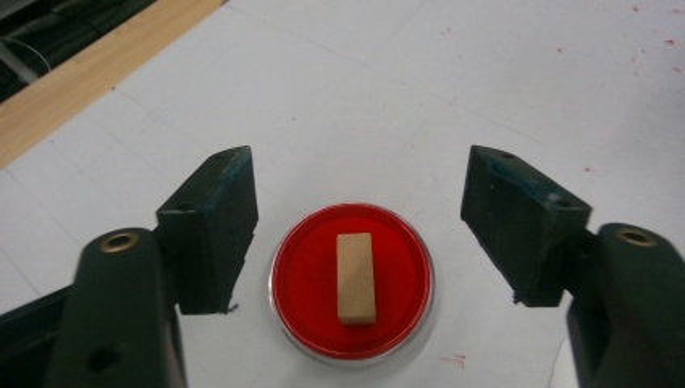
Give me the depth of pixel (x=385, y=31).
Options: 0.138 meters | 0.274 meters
0.274 meters
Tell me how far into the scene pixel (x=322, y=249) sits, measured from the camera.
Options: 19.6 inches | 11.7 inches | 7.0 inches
7.0 inches
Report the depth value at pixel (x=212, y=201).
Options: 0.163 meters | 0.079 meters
0.079 meters
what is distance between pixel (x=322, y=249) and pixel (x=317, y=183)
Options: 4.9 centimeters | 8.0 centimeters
4.9 centimeters
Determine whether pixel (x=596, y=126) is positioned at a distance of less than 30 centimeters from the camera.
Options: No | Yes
Yes
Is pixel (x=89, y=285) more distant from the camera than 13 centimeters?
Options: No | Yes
No
